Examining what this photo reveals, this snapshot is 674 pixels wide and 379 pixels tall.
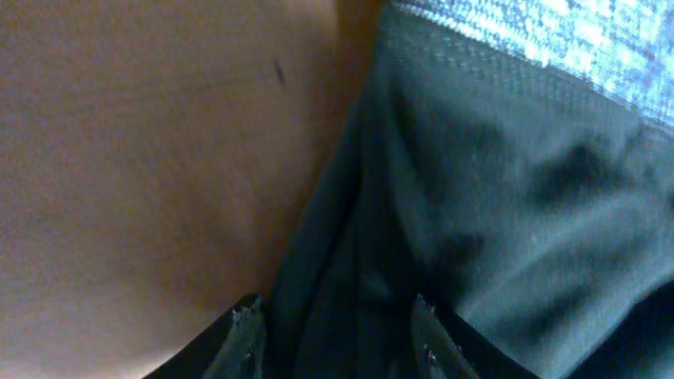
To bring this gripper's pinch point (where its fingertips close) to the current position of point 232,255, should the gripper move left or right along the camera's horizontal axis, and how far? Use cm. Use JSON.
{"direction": "left", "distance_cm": 2.8}

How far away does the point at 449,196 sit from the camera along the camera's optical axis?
0.10 m

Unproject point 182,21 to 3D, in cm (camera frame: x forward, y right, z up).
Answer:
(7.8, -3.6, 3.9)

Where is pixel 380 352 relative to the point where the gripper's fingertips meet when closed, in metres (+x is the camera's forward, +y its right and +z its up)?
(0.005, 0.013, -0.014)

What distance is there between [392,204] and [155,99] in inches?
2.61

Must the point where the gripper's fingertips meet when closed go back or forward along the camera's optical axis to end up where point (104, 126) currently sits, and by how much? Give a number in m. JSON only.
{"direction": "back", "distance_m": 0.019}

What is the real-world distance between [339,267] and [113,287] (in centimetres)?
5.8

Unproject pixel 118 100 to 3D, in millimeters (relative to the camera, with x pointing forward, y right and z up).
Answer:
(77, -50, 20)

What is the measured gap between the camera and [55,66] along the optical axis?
0.235 ft

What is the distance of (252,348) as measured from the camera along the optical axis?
8.4cm

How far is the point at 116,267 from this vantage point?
0.271 feet

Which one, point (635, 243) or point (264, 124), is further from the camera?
point (635, 243)

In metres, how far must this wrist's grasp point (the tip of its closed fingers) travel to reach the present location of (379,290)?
0.01

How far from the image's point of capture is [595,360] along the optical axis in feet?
0.44

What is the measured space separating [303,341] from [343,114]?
2.60 inches

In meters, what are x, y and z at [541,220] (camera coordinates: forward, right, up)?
(0.114, 0.068, -0.010)

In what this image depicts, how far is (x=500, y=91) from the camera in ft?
0.35

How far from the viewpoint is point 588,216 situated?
0.401 feet

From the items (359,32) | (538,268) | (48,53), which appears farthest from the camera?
(538,268)

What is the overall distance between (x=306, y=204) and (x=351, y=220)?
1.4 centimetres

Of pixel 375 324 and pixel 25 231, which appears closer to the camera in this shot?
pixel 25 231

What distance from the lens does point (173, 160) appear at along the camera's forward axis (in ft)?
0.27

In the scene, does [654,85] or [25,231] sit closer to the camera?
[25,231]

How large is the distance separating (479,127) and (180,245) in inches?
3.58

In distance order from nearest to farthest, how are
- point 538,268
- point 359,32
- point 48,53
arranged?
point 48,53, point 359,32, point 538,268

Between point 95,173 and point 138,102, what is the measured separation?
0.062 feet

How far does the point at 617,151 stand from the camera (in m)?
0.12
